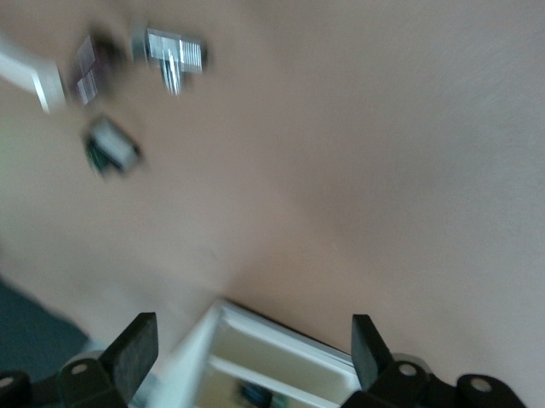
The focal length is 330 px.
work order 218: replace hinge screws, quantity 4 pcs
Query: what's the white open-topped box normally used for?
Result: holding or storing things
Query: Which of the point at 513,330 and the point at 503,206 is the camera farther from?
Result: the point at 513,330
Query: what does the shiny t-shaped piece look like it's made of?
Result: it looks like it's made of shiny metal.
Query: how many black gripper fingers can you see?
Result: two of them
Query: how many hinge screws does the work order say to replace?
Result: the work order says to replace 4 pcs.
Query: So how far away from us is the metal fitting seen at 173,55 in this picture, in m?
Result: about 0.263 metres
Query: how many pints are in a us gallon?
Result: eight pints
